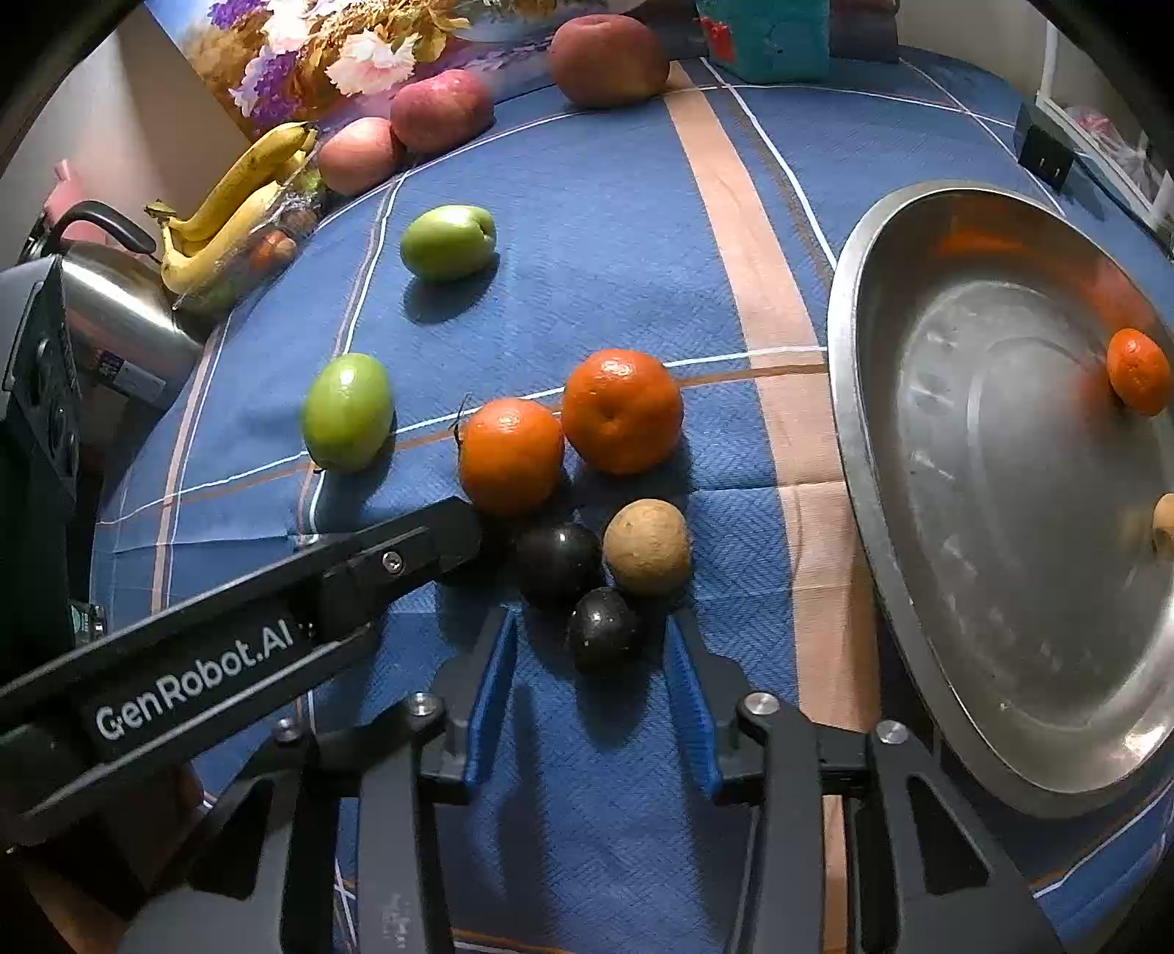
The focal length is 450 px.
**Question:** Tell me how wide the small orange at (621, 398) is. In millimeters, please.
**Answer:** 34

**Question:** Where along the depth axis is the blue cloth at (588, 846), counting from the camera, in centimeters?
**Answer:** 11.2

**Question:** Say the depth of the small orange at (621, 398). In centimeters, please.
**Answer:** 11.7

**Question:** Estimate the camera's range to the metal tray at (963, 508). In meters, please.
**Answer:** 0.104

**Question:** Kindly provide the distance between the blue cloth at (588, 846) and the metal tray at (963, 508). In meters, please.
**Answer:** 0.159

